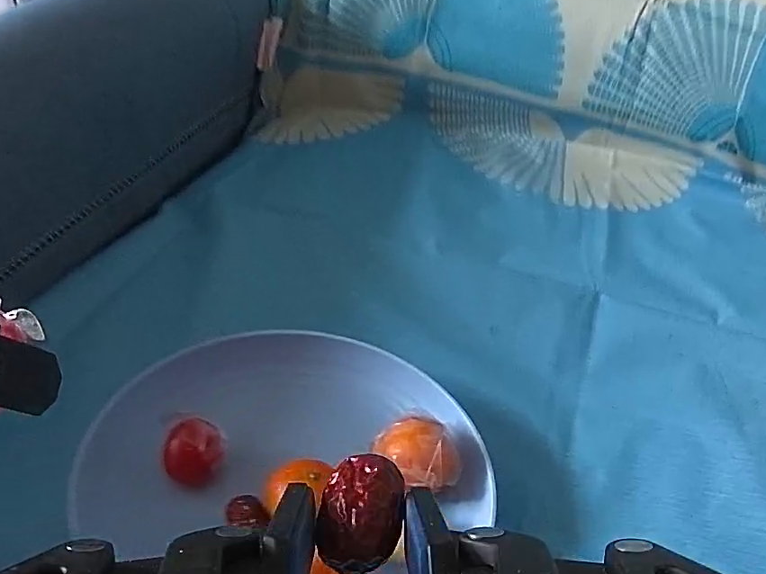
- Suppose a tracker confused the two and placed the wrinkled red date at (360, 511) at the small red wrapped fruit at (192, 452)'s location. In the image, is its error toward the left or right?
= left
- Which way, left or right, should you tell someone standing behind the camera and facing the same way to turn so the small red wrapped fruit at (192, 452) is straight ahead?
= left
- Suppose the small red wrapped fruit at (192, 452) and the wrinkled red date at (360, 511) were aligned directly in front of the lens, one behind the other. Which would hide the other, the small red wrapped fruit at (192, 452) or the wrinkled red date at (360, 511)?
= the wrinkled red date
